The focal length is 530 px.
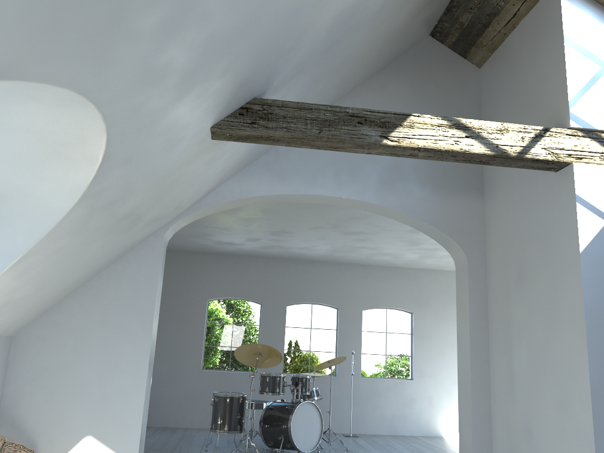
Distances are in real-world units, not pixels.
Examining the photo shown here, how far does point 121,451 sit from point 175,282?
18.0 feet

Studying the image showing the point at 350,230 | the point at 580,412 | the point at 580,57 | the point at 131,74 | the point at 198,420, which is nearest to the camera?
the point at 131,74

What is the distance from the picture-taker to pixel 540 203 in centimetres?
381

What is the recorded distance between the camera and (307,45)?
10.5 ft

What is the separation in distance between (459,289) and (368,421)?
528 centimetres

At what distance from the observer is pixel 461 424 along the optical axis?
14.6 feet

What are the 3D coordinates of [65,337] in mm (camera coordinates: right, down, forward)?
(-1797, 840, 4030)

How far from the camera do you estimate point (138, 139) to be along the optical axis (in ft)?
8.88

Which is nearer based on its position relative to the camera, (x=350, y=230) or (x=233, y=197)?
(x=233, y=197)

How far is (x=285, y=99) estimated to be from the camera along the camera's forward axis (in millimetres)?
3749

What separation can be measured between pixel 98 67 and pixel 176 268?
7610 mm

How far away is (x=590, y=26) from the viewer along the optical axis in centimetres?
373

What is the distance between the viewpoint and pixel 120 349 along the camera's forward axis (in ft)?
13.3

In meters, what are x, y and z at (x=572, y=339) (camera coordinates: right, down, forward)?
(1.70, 0.71, 3.34)

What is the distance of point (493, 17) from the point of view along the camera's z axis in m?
4.43

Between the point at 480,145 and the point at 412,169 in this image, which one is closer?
the point at 480,145

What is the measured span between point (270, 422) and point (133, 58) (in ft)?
18.9

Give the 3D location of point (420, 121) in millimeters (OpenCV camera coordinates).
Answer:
(764, -678, 3412)

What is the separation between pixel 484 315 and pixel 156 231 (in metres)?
2.81

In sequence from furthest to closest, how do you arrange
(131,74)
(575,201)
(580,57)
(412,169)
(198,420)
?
(198,420) > (412,169) > (580,57) > (575,201) > (131,74)

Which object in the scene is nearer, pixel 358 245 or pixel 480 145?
pixel 480 145

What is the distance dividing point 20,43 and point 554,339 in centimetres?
343

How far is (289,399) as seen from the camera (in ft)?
29.8
